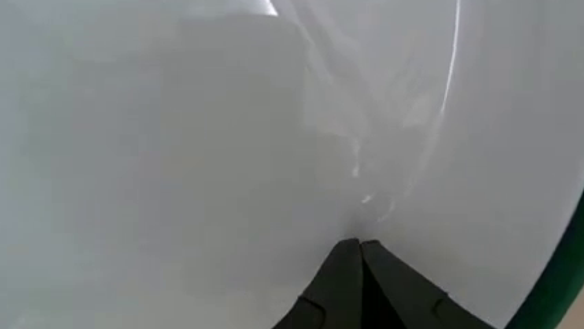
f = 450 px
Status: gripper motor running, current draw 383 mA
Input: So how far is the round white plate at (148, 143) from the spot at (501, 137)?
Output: Roughly 10.2 cm.
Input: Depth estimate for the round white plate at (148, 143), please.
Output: Roughly 12.1 cm.
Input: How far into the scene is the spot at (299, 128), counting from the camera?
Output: Roughly 12.4 cm.
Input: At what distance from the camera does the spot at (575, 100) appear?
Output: Roughly 12.9 cm.
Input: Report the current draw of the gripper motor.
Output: 383 mA
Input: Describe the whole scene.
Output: A glossy, whitish surface with soft shadows and bright reflections fills most of the view. Dark, angular gripper fingers point up from the bottom edge. A curved green edge runs along the lower right, with a small patch of tan beyond it.
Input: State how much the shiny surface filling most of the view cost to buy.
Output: Can't tell from the photo
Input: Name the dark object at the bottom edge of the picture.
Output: The gripper's fingers
